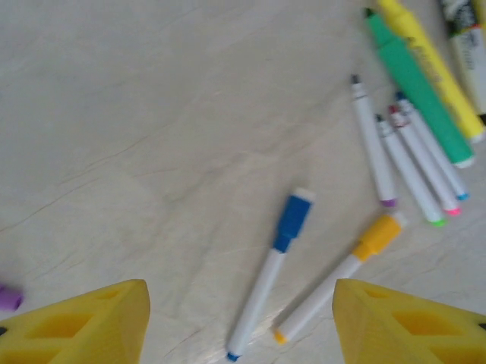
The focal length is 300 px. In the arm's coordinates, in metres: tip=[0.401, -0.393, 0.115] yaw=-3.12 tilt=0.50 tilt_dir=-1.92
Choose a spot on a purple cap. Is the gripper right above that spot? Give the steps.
Purple cap: pixel (16, 299)
Spot straight below the gripper: (211, 242)
Gap right in the picture ≈ -0.107 m
Gap up in the picture ≈ -0.026 m
Picture right, in the arm's axes = (cos(yaw), sin(yaw)) = (cos(-3.12), sin(-3.12)) = (-1.000, -0.022)
Picture up, in the arm's axes = (-sin(yaw), cos(yaw)) = (0.022, -1.000)
Move = gap right × picture right + gap up × picture up = -0.107 × (-1.000, -0.022) + (-0.026) × (0.022, -1.000) = (0.106, 0.028) m
New position = tip + move = (0.401, -0.393) + (0.106, 0.028) = (0.507, -0.365) m
Length of the move = √(0.106² + 0.028²) = 0.110 m
Lined up (within 0.02 m)? 0.110 ≥ 0.02, so no
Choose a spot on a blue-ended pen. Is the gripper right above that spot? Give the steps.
Blue-ended pen: pixel (299, 202)
Spot straight below the gripper: (211, 242)
Gap right in the picture ≈ 0.052 m
Gap up in the picture ≈ 0.024 m
Picture right, in the arm's axes = (cos(yaw), sin(yaw)) = (cos(-3.12), sin(-3.12)) = (-1.000, -0.022)
Picture up, in the arm's axes = (-sin(yaw), cos(yaw)) = (0.022, -1.000)
Move = gap right × picture right + gap up × picture up = 0.052 × (-1.000, -0.022) + 0.024 × (0.022, -1.000) = (-0.051, -0.025) m
New position = tip + move = (0.401, -0.393) + (-0.051, -0.025) = (0.350, -0.418) m
Length of the move = √((-0.051)² + (-0.025)²) = 0.057 m
Lined up (within 0.02 m)? 0.057 ≥ 0.02, so no
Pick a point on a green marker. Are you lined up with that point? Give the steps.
Green marker: pixel (402, 66)
Spot straight below the gripper: (211, 242)
Gap right in the picture ≈ 0.119 m
Gap up in the picture ≈ 0.109 m
Picture right, in the arm's axes = (cos(yaw), sin(yaw)) = (cos(-3.12), sin(-3.12)) = (-1.000, -0.022)
Picture up, in the arm's axes = (-sin(yaw), cos(yaw)) = (0.022, -1.000)
Move = gap right × picture right + gap up × picture up = 0.119 × (-1.000, -0.022) + 0.109 × (0.022, -1.000) = (-0.117, -0.112) m
New position = tip + move = (0.401, -0.393) + (-0.117, -0.112) = (0.284, -0.505) m
Length of the move = √((-0.117)² + (-0.112)²) = 0.162 m
Lined up (within 0.02 m)? 0.162 ≥ 0.02, so no
